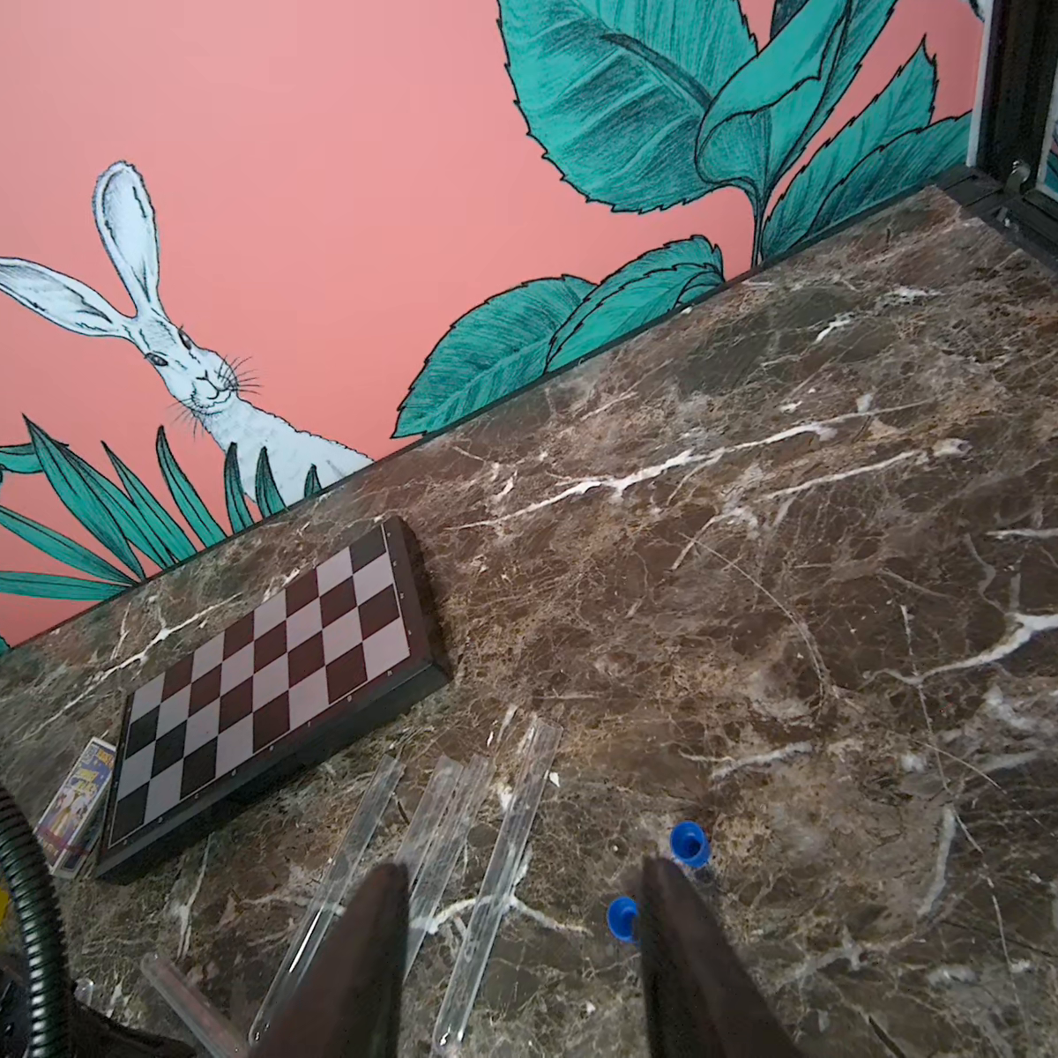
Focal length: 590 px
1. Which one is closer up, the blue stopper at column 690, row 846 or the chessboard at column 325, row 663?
the blue stopper
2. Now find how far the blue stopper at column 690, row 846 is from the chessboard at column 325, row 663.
263mm
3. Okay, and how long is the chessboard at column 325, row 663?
284mm
